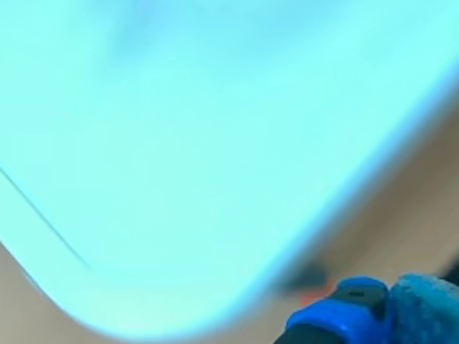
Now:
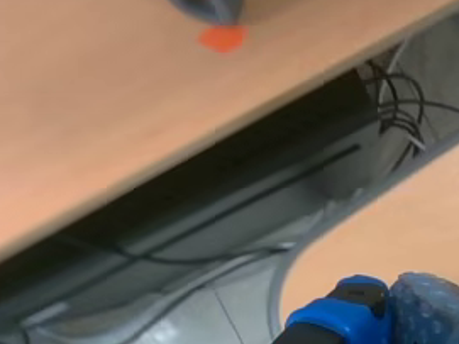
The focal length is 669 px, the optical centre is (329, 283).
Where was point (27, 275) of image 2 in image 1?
out of view
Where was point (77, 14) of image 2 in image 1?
hidden
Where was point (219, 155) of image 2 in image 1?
out of view
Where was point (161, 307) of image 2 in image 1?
out of view
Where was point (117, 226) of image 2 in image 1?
out of view
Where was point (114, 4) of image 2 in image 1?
hidden
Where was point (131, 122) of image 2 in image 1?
out of view
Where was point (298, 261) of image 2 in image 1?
out of view
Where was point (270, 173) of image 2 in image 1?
out of view
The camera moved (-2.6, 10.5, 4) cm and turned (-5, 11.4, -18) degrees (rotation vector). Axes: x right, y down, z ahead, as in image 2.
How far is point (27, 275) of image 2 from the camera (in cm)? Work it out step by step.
In image 1: out of view, so can't triangulate
Depth by eye ≈ 59.6 cm
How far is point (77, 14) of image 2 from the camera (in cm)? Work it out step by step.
In image 1: hidden, so can't triangulate
Depth by eye ≈ 41.0 cm
